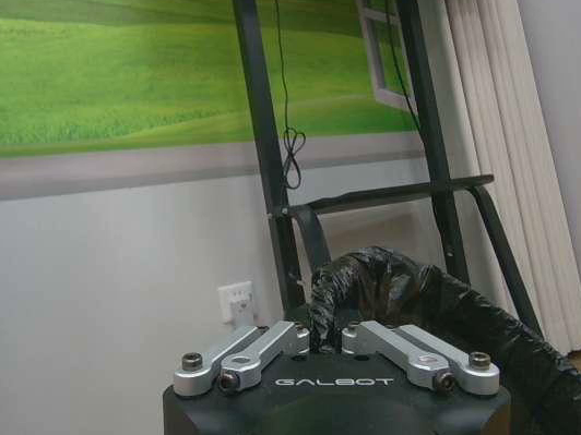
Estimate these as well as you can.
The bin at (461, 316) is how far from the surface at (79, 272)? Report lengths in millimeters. 809 mm.
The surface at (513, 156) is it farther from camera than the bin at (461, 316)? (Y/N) Y.
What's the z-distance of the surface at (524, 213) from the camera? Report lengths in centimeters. 127 cm.
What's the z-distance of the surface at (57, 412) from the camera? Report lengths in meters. 0.84 m.
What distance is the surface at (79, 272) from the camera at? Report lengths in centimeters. 88 cm.
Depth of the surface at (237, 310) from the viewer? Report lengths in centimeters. 99 cm.
